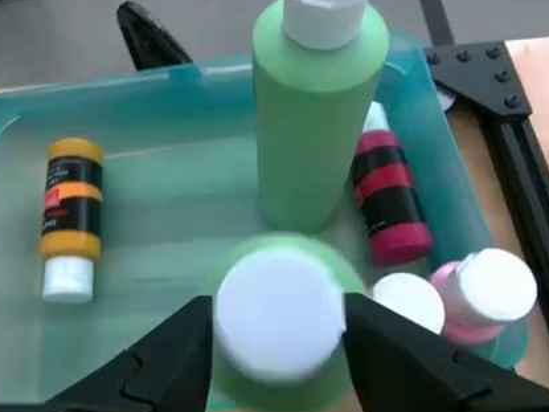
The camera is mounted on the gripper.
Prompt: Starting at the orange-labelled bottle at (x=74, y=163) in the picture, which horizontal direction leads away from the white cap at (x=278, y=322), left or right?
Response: left

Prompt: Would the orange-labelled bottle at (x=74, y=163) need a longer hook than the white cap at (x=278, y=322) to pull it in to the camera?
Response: yes

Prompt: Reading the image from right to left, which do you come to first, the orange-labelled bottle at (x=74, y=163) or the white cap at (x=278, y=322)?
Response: the white cap

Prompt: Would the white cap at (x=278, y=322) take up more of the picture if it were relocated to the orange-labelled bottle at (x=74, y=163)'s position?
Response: no

